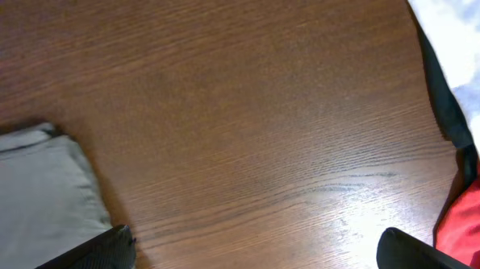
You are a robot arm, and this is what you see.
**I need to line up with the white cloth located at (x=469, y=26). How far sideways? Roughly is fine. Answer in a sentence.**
The arm's lateral step to align the jaws with the white cloth located at (x=469, y=26) is 182 mm to the right.

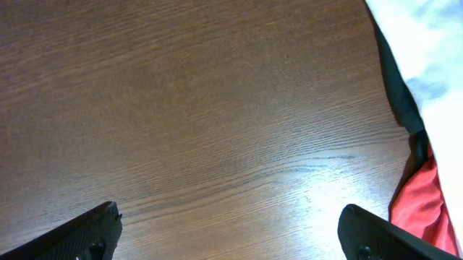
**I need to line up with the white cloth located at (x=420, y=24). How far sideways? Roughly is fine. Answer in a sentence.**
The arm's lateral step to align the jaws with the white cloth located at (x=420, y=24) is 182 mm to the right.

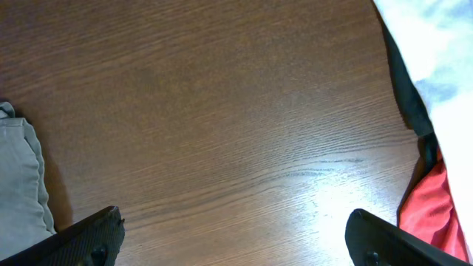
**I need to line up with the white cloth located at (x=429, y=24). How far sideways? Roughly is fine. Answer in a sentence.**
The arm's lateral step to align the jaws with the white cloth located at (x=429, y=24) is 182 mm to the right.

